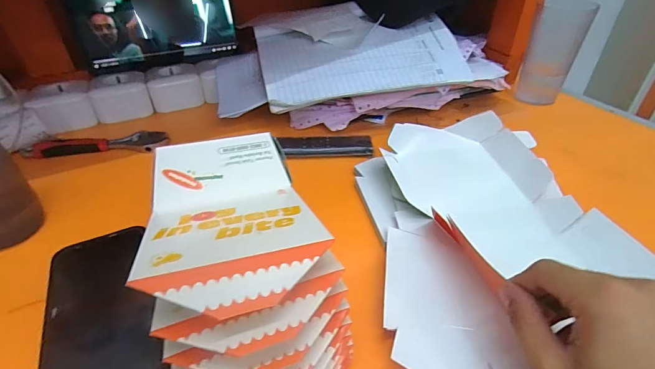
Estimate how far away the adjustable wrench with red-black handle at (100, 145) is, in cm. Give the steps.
Endpoints: (19, 150), (169, 141)
Actual size ≈ 20.9 cm
Apparent size = √((169 − 19)² + (150 − 141)²) = 150 px
Focal length ≈ 360 px
Depth = focal length × actual size ÷ apparent size = 360 × 20.9 ÷ 150 = 50.2 cm
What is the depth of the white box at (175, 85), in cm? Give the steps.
Endpoints: (148, 93), (201, 82)
Actual size ≈ 9.0 cm
Apparent size = √((201 − 148)² + (93 − 82)²) = 54 px
Depth = focal length × actual size ÷ apparent size = 360 × 9.0 ÷ 54 = 60.0 cm
